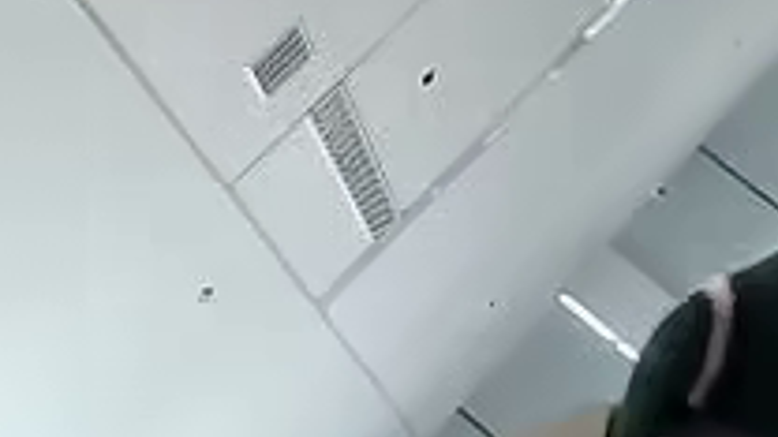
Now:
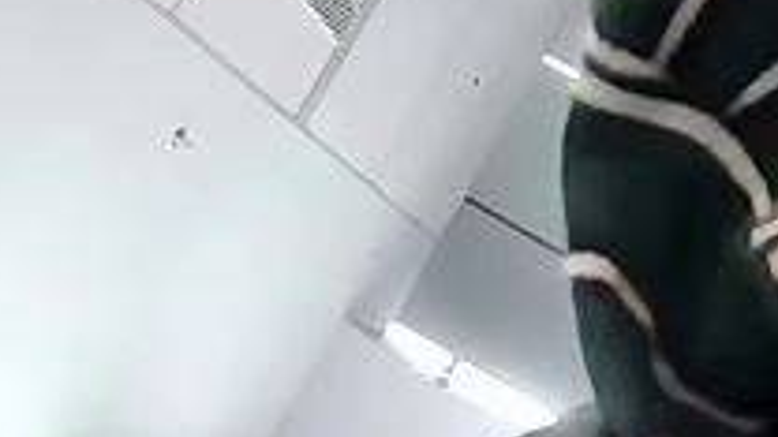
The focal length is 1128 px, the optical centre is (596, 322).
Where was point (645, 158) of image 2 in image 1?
moved
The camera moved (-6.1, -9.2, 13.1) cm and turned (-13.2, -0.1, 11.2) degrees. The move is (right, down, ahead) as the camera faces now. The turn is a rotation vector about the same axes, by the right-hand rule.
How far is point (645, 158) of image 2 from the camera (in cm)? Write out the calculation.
Same point in image 1: it moved, so can't triangulate
Depth by eye ≈ 8.3 cm
